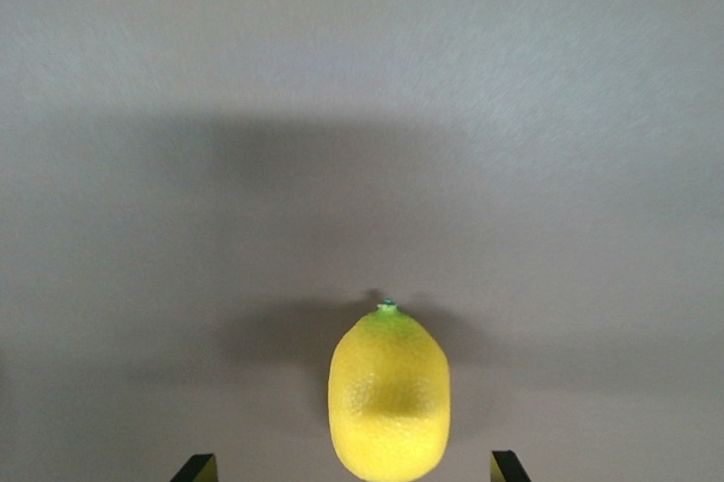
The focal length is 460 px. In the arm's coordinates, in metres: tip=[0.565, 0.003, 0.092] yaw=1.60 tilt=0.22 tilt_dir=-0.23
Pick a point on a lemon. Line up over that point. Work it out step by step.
Lemon: at (389, 395)
Where the gripper would land: (365, 396)
Gap right in the picture ≈ 0.010 m
Gap up in the picture ≈ 0.001 m
Picture right, in the arm's axes = (cos(yaw), sin(yaw)) = (cos(1.60), sin(1.60)) = (-0.029, 1.000)
Picture up, in the arm's axes = (-sin(yaw), cos(yaw)) = (-1.000, -0.029)
Move = gap right × picture right + gap up × picture up = 0.010 × (-0.029, 1.000) + 0.001 × (-1.000, -0.029) = (-0.001, 0.010) m
New position = tip + move = (0.565, 0.003) + (-0.001, 0.010) = (0.564, 0.013) m
Length of the move = √((-0.001)² + 0.010²) = 0.010 m
Lined up to begin with (within 0.02 m)? 0.010 < 0.02, so yes
